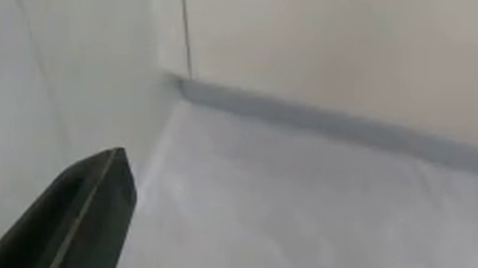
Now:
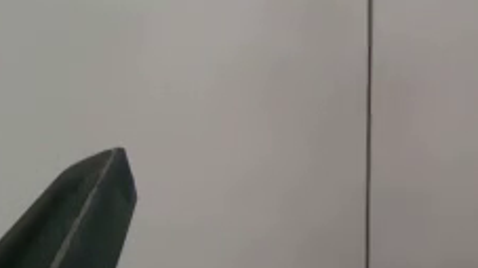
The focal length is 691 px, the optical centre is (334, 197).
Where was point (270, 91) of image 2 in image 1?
out of view
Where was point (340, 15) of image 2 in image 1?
out of view
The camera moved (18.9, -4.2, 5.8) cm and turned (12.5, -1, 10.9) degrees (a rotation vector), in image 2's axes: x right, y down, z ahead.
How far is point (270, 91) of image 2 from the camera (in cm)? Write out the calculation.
In image 1: out of view, so can't triangulate
Estimated depth ≈ 52.6 cm
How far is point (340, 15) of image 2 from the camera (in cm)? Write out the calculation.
In image 1: out of view, so can't triangulate
Estimated depth ≈ 48.0 cm
